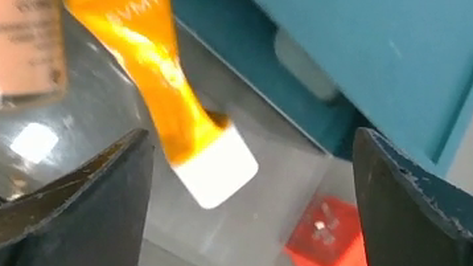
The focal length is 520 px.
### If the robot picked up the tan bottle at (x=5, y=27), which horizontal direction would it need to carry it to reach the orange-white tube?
right

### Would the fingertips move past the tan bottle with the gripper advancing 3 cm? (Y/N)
N

